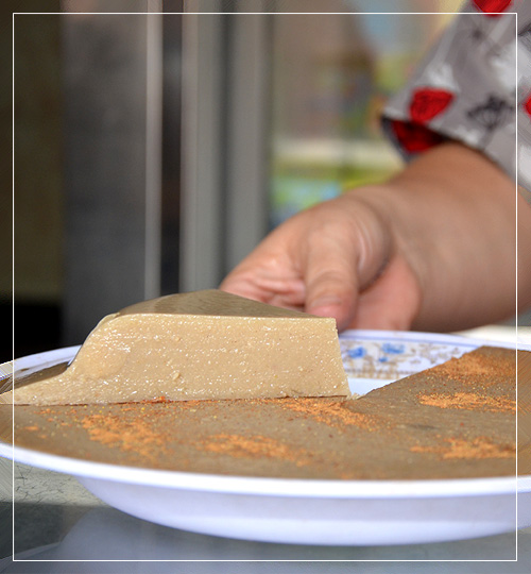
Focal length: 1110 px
**Question:** please estimate depth for the beige pudding block @ <198, 354>
Tell me briefly.
**Answer:** About 39.0 cm from the camera.

**Question:** Is point <271, 389> nearer the camera than point <503, 277>, or is it the reverse? Tell me briefly.
**Answer:** point <271, 389>

**Question:** the depth at point <491, 6>? Tell me briefly.
**Answer:** Close to 54.4 cm.

